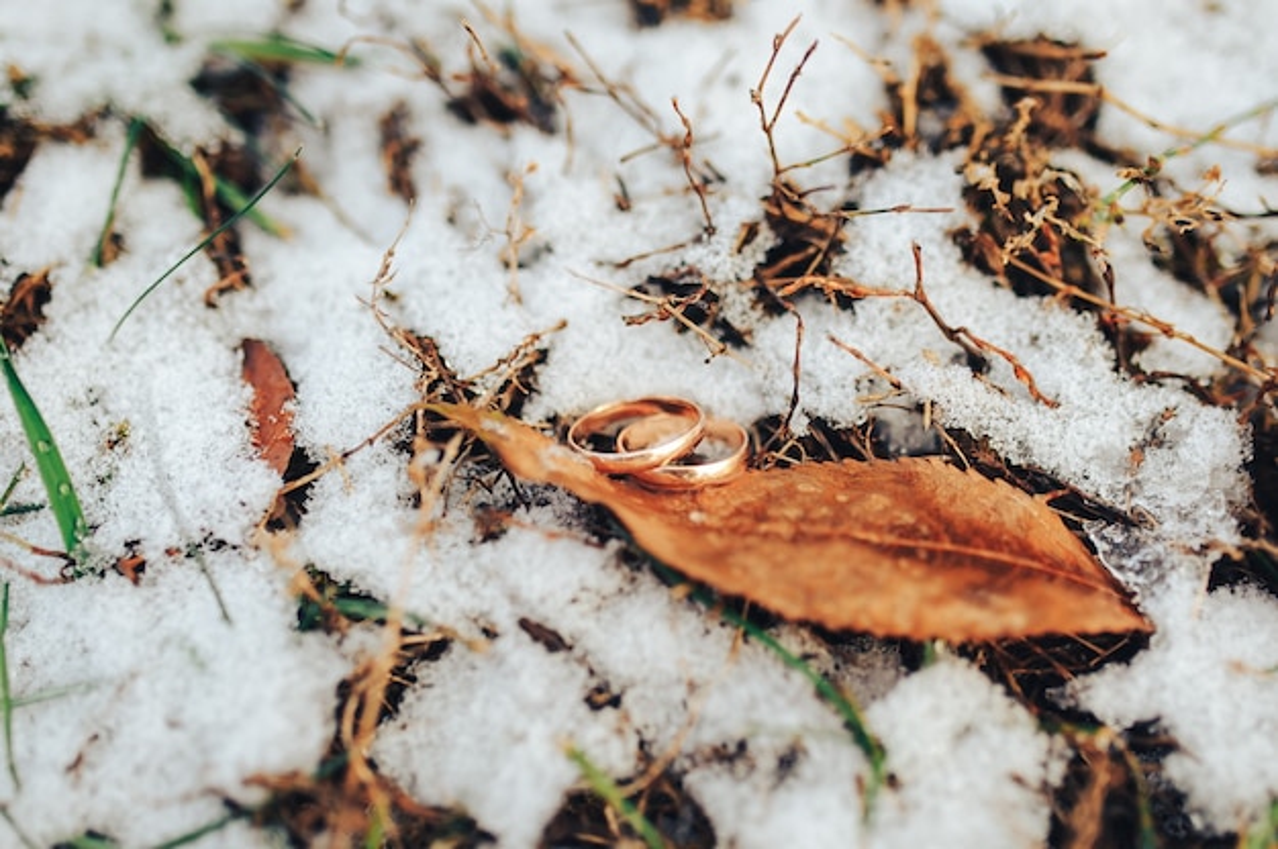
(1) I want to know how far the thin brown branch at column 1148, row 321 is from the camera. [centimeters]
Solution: approx. 19.2 cm
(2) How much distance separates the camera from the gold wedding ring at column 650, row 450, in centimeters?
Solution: approx. 18.7 cm
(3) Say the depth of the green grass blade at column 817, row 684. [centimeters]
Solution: approx. 16.9 cm
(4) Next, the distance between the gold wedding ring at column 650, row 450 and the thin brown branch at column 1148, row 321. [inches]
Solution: approx. 3.1 in
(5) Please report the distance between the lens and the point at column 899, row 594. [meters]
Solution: approx. 0.162 m
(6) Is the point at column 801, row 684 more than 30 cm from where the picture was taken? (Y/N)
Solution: N
